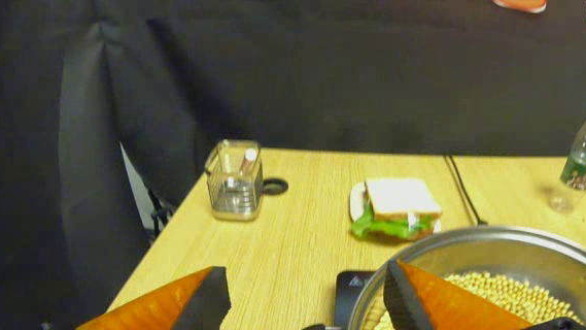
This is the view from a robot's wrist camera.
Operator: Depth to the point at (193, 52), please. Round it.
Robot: I'd say 65 cm.
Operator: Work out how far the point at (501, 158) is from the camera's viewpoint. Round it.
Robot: Close to 63 cm.
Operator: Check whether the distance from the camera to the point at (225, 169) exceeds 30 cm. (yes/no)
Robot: Yes.
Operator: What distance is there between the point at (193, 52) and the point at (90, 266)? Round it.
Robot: The distance is about 58 cm.
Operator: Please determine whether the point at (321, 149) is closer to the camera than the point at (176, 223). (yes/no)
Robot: No.
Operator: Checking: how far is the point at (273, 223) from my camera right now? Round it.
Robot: Around 48 cm.
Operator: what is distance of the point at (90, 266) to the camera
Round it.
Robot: It's about 58 cm away.
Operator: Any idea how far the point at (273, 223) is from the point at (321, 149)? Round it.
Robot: About 32 cm.
